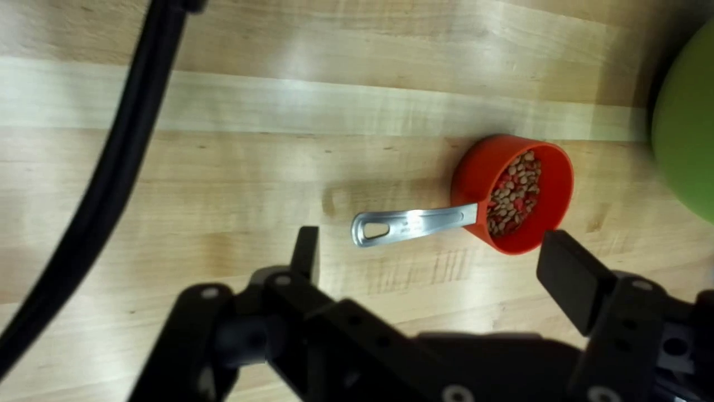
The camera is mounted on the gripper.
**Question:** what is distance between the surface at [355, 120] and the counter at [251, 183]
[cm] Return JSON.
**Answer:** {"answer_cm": 6.4}

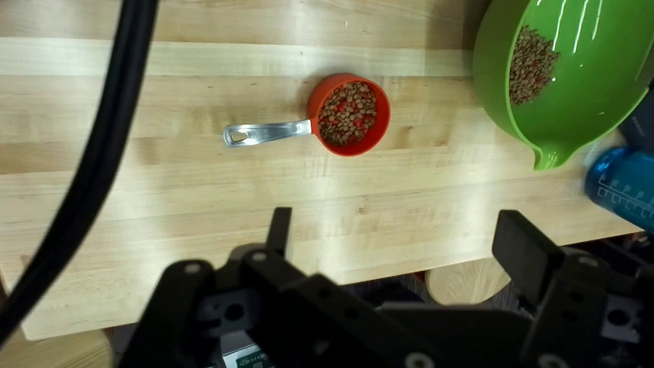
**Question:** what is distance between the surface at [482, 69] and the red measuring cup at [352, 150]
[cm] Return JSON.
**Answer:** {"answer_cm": 14.0}

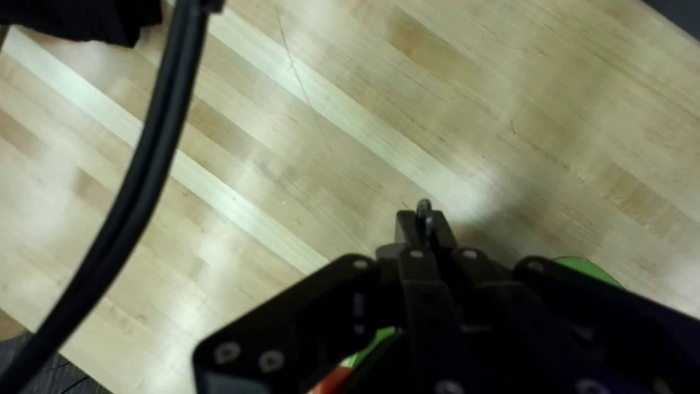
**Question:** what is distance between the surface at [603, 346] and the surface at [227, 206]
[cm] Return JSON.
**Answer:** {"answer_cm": 32.6}

